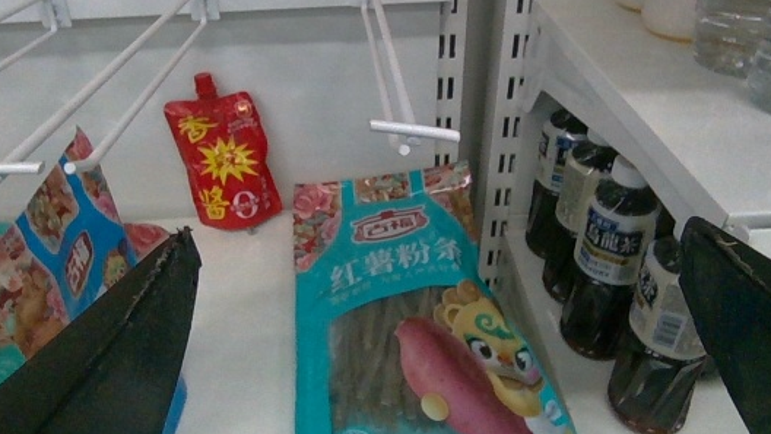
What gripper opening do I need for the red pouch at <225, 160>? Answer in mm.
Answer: 89 millimeters
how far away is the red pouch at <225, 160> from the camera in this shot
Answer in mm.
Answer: 618 millimeters
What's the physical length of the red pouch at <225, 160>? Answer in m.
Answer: 0.174 meters
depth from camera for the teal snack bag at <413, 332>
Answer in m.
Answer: 0.465 meters
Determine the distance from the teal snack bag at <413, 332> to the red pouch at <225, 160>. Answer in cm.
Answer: 27.6 centimeters
